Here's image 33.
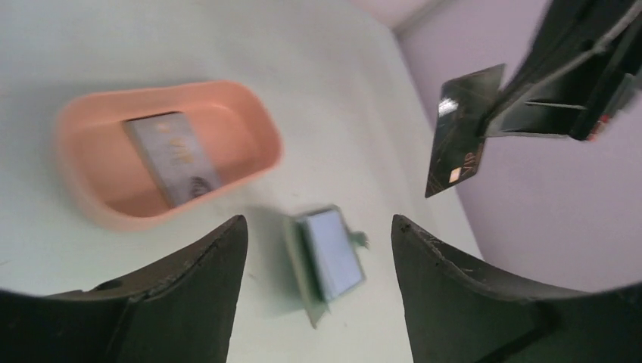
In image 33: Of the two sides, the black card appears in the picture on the right.
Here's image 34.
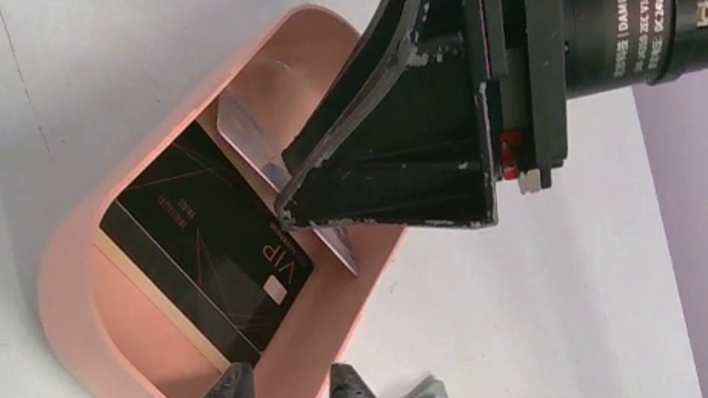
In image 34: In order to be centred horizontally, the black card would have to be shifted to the right.
